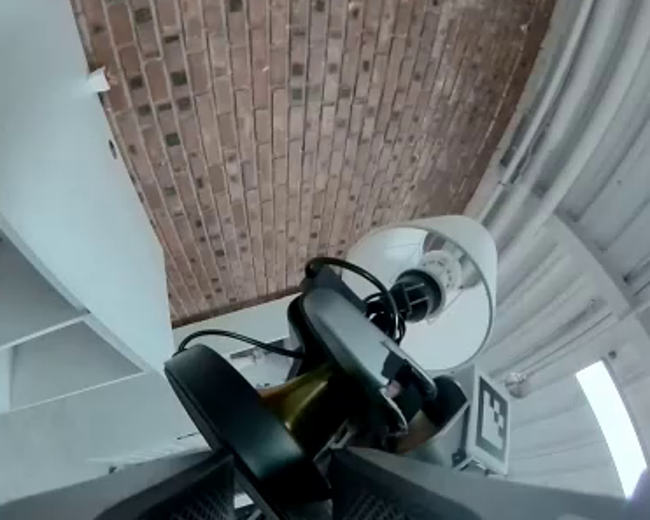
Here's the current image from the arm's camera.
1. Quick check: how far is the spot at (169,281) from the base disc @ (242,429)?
roughly 126.5 centimeters
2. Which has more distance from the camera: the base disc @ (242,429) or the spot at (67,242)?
the spot at (67,242)
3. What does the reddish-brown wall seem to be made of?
It seems to be made of bricks.
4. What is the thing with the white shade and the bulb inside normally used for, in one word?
Lighting
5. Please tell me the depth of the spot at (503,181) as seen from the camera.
roughly 146.1 centimeters
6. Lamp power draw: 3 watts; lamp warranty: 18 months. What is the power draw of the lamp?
3 watts
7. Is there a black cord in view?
Yes, there is a black cord.
